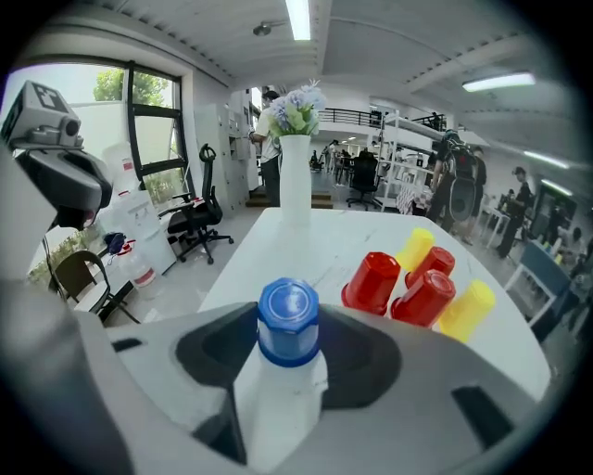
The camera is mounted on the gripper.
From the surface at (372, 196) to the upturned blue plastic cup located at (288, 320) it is 11.2 feet.
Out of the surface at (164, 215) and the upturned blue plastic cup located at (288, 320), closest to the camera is the upturned blue plastic cup located at (288, 320).
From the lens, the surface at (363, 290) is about 0.5 feet away.
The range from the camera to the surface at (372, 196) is 9.1 feet.
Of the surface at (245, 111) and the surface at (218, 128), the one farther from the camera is the surface at (245, 111).
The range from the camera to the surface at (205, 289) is 3.6 feet.
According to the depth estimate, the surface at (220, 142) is 5.6 feet from the camera.
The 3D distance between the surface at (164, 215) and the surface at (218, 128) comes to 4.7 feet.
